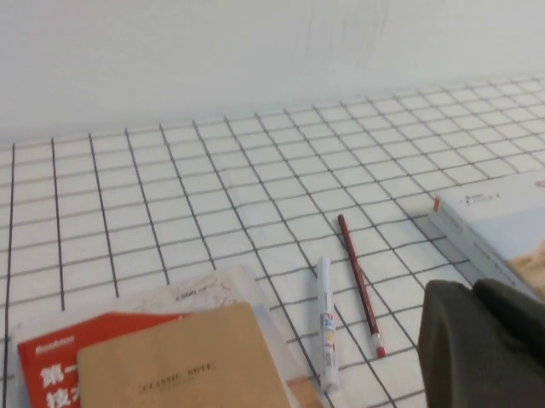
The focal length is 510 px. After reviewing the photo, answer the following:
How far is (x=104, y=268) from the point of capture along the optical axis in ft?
1.70

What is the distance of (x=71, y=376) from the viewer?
0.39 meters

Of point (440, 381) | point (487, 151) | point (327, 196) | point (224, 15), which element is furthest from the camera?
point (487, 151)

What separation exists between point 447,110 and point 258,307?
1.684ft

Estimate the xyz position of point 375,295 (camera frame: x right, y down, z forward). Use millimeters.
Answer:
(105, 82, 503)

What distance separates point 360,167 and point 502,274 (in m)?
0.24

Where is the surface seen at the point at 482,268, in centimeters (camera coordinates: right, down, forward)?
(21.9, 5.8, 52.9)

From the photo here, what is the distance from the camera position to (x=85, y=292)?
49.2 centimetres

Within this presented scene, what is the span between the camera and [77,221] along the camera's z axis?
1.881 ft

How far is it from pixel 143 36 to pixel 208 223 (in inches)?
10.43

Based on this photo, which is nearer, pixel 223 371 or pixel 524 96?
pixel 223 371

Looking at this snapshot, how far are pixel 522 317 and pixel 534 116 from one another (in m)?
0.82

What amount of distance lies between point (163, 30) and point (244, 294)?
372 mm

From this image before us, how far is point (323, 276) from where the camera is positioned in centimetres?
51.1

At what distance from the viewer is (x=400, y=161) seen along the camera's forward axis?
697 millimetres

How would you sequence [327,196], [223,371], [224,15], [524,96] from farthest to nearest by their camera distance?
[524,96]
[224,15]
[327,196]
[223,371]

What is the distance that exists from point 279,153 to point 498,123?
1.142ft

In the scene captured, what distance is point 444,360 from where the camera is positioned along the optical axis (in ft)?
0.31

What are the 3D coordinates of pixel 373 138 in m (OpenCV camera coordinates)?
(0.152, -0.104, 0.740)

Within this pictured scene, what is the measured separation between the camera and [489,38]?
34.08 inches

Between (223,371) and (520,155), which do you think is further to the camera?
(520,155)

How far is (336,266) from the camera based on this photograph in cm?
53.2

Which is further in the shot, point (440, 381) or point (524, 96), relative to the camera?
point (524, 96)
